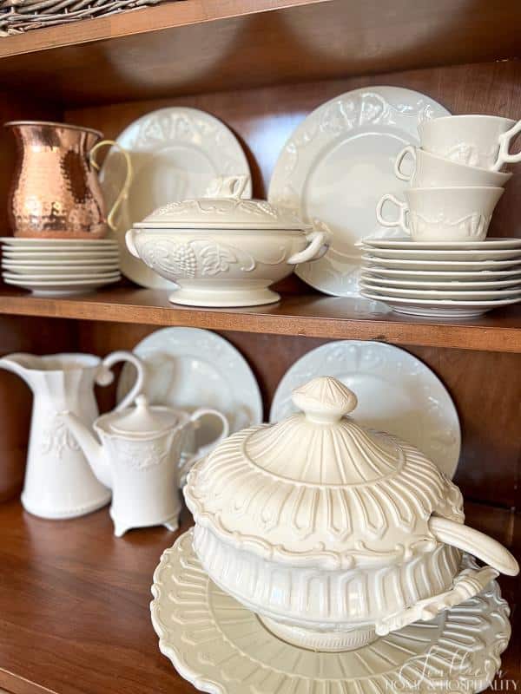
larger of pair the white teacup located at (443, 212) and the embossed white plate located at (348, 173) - The embossed white plate.
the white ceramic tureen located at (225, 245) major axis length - 21.7 centimetres.
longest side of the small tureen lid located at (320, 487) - 26.7 centimetres.
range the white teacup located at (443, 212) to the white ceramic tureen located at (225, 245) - 22.6 centimetres.
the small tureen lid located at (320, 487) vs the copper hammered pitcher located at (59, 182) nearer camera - The small tureen lid.
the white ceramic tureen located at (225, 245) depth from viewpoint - 81.8 centimetres.
